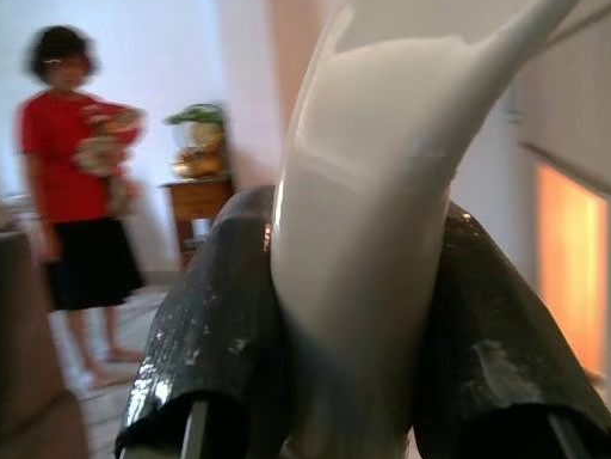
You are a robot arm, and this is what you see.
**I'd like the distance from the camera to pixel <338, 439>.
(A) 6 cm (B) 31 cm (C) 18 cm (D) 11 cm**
A

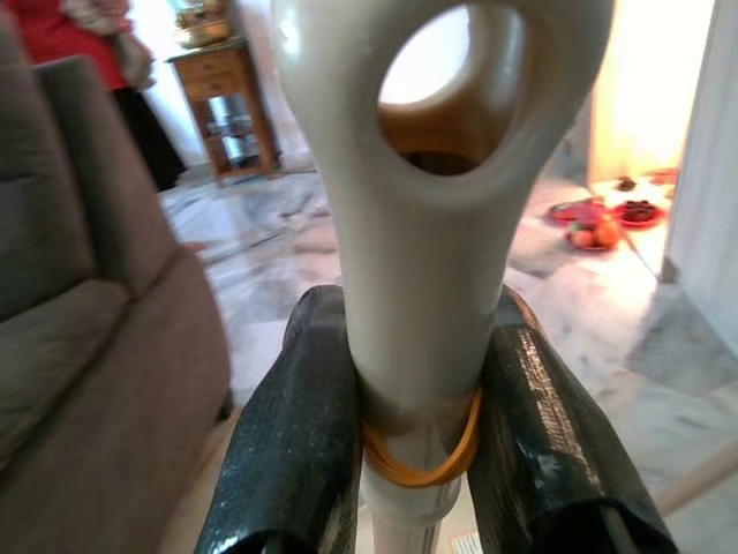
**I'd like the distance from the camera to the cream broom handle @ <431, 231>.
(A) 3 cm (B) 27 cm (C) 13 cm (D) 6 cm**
D

